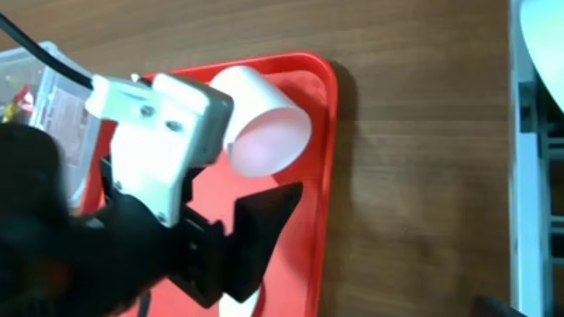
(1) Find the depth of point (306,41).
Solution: 0.450 m
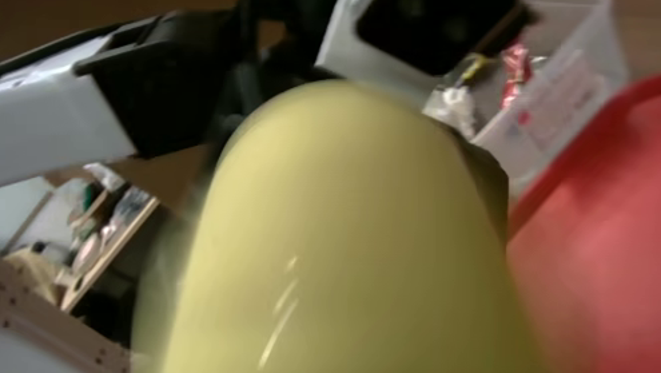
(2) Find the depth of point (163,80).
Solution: 0.221 m
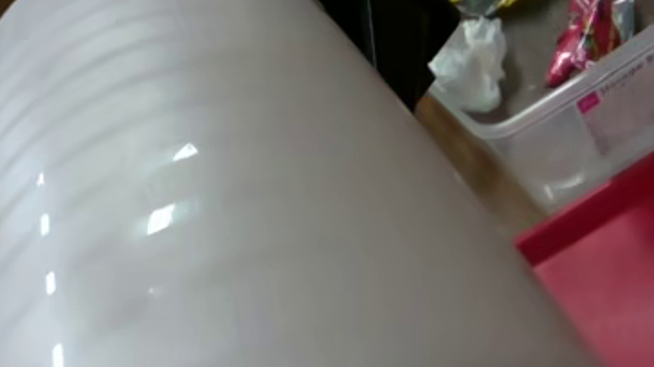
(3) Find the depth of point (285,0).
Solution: 0.102 m
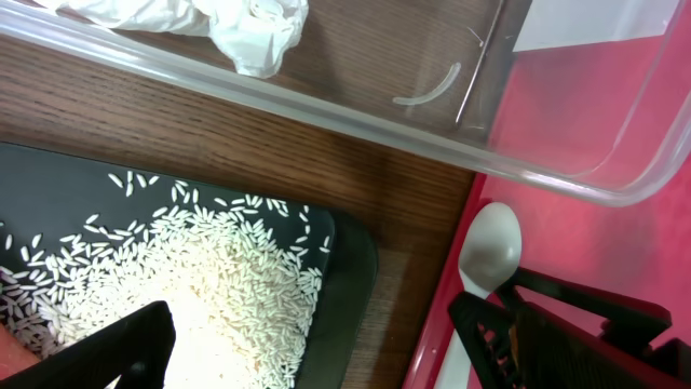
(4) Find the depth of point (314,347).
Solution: 0.191 m
